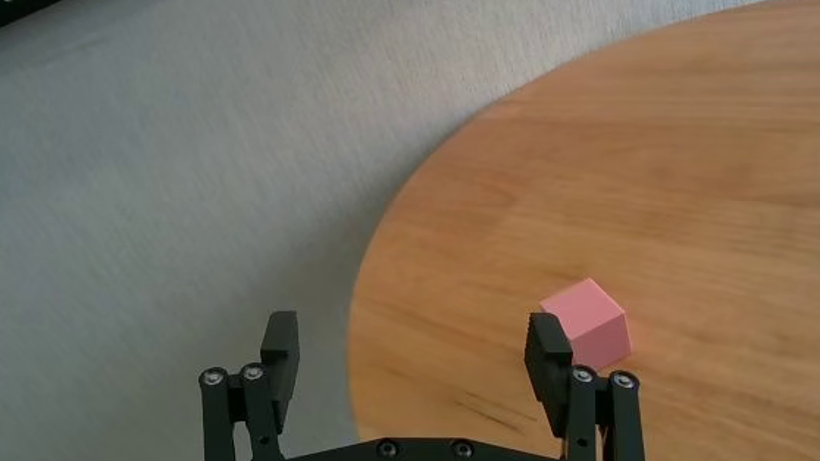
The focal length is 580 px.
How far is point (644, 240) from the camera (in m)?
0.345
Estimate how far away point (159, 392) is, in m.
0.563
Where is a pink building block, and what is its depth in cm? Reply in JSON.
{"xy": [591, 317], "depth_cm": 27.6}
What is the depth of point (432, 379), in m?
0.318
